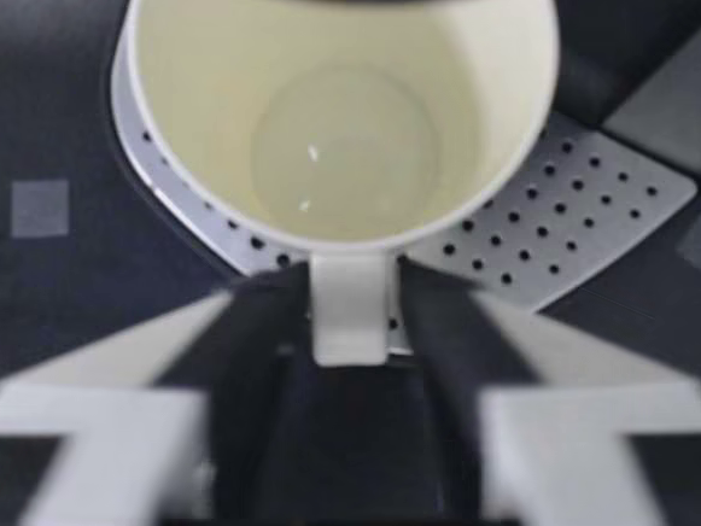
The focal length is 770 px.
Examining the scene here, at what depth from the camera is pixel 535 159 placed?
0.745ft

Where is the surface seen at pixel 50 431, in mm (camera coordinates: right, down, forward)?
(-24, 14, 62)

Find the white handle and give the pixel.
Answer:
(349, 310)

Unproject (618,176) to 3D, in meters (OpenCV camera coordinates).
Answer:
(0.080, -0.026, 0.229)

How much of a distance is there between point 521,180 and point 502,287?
0.106ft

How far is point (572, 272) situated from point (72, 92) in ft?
0.576

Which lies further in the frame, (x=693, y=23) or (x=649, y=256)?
(x=649, y=256)

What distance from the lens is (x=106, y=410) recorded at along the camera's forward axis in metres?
0.065

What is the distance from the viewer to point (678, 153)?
8.76 inches

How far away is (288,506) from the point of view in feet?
0.804

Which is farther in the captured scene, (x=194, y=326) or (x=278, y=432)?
(x=278, y=432)

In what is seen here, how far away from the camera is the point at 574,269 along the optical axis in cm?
22.3

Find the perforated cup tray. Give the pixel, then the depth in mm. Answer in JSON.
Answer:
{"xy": [588, 220], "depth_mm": 226}

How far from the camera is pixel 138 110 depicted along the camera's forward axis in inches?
9.00

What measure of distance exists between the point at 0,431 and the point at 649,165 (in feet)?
0.679

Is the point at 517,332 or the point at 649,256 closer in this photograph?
the point at 517,332

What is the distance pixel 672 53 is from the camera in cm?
18.3

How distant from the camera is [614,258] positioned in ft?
0.734

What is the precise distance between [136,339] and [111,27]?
21.5cm
